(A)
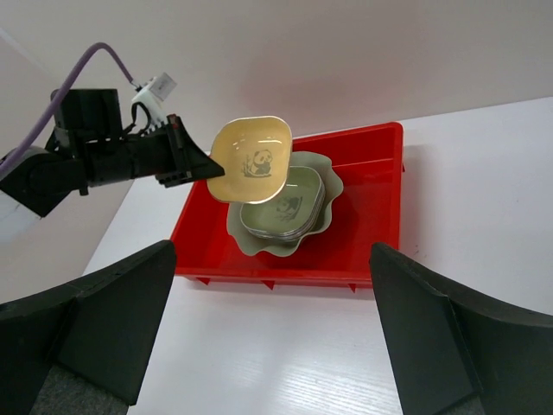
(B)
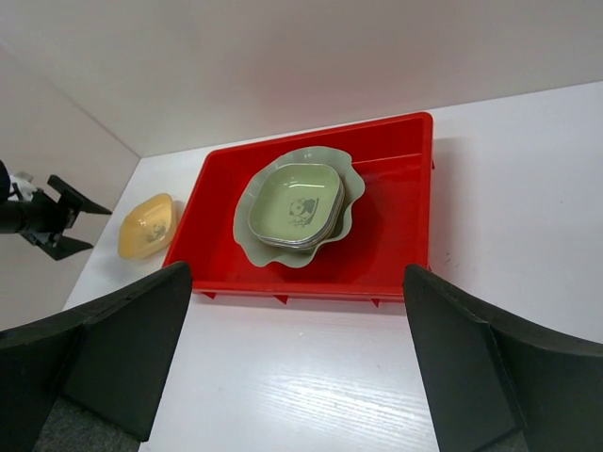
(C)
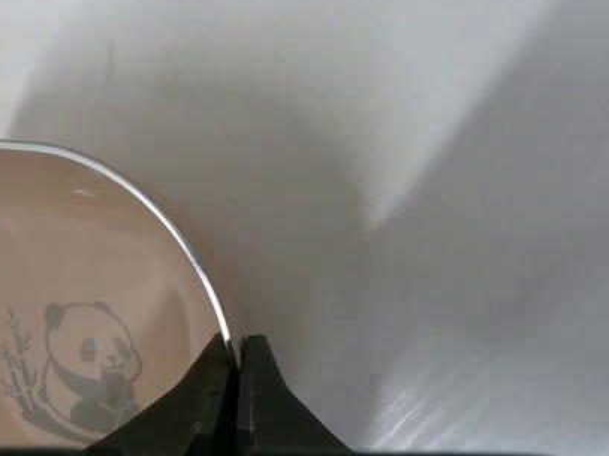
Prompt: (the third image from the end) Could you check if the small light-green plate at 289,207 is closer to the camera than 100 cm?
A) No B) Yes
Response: B

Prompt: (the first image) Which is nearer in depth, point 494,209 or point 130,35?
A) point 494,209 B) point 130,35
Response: A

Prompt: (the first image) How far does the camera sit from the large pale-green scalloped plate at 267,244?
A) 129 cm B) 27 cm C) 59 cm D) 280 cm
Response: C

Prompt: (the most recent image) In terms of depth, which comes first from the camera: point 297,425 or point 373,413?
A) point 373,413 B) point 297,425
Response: B

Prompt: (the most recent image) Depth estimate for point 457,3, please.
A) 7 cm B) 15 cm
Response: B

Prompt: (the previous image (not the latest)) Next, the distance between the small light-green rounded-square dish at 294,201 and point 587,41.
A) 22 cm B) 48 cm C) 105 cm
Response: B

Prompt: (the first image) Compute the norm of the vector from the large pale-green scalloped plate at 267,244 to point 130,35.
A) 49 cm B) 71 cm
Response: A

